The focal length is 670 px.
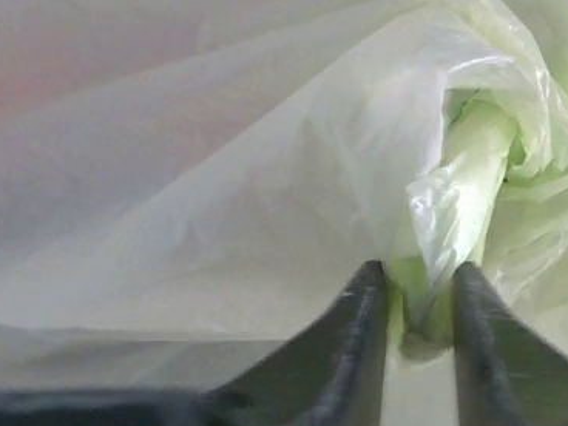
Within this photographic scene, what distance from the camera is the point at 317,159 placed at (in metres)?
0.14

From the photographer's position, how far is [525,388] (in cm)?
7.6

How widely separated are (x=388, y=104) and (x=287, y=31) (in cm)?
4.0

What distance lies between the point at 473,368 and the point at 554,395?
0.064ft

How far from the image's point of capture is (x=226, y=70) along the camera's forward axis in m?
0.17

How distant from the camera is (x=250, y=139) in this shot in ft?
0.51

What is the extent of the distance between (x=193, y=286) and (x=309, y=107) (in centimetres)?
5.6

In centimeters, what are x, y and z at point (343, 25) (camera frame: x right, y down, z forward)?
(1.4, -4.3, 15.1)

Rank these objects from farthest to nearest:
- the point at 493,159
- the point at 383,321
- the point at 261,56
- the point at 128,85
the point at 128,85, the point at 261,56, the point at 493,159, the point at 383,321

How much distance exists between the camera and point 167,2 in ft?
0.59

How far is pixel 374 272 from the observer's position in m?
0.14

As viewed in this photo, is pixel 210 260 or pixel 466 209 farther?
pixel 210 260

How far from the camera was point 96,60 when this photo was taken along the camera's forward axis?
195 mm

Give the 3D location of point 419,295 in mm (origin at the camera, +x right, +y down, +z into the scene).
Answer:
(27, 17, 133)

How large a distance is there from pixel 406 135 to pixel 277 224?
4.1 centimetres

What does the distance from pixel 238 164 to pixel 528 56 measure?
0.07 meters

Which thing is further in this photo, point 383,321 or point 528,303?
point 528,303

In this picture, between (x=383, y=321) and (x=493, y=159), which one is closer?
(x=383, y=321)

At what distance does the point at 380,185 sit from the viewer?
0.13 m

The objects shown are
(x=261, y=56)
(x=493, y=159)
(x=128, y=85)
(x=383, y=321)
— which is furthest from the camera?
(x=128, y=85)

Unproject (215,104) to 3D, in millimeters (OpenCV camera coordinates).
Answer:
(-16, -27, 170)

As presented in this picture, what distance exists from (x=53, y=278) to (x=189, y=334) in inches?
1.60

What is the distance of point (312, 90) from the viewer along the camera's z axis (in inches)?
5.66
